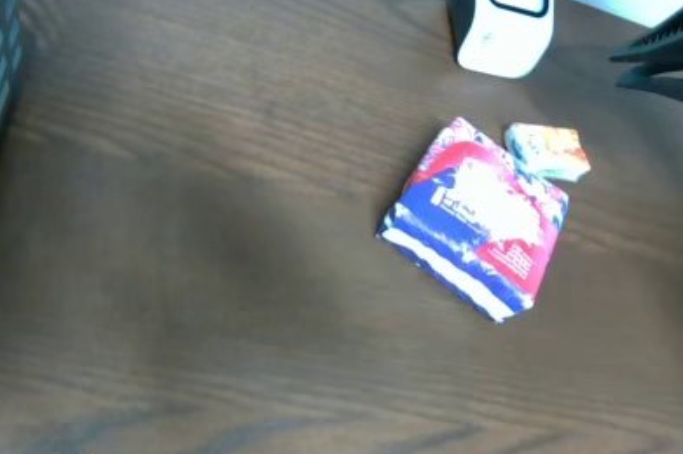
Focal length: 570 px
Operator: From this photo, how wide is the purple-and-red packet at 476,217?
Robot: The width of the purple-and-red packet at 476,217 is 13.7 cm.
